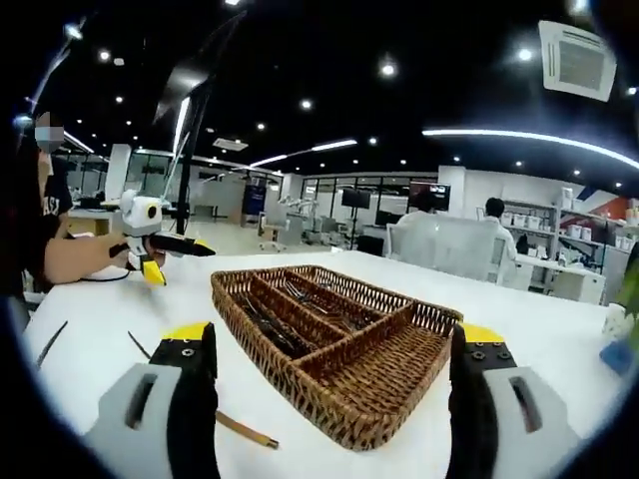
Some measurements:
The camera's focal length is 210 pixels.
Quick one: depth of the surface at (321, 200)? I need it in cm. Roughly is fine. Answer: 595 cm.
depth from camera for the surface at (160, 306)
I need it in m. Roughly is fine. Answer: 0.25 m.
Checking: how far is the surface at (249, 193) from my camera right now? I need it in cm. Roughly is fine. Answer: 553 cm.
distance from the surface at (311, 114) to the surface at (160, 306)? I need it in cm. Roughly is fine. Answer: 414 cm.
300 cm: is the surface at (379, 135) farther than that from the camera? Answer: Yep.
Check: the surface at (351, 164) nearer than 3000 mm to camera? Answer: Nope.
